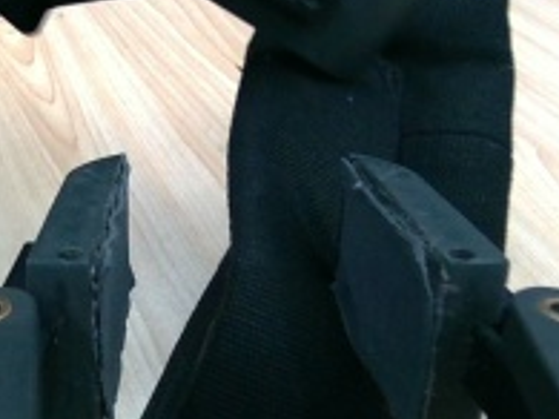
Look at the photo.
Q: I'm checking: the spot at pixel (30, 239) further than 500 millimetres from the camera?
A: no
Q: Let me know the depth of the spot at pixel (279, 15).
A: 122 millimetres
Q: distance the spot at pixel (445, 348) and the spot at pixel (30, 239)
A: 223 millimetres
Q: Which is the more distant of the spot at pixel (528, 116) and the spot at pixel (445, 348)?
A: the spot at pixel (528, 116)
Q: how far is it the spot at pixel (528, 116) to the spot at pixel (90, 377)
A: 364 millimetres
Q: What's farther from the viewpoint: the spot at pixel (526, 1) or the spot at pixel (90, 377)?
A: the spot at pixel (526, 1)
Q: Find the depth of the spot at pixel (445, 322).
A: 70 millimetres
